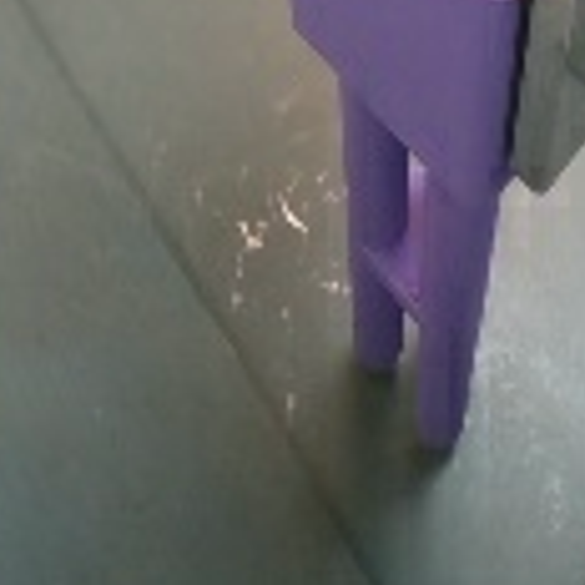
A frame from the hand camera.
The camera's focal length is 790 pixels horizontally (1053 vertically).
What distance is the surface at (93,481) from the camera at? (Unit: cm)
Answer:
19.7 centimetres
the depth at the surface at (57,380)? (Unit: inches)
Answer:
8.2 inches
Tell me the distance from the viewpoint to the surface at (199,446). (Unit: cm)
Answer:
22.1 centimetres
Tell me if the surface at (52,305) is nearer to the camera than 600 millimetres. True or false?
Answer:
true
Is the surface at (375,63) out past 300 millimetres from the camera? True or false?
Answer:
false
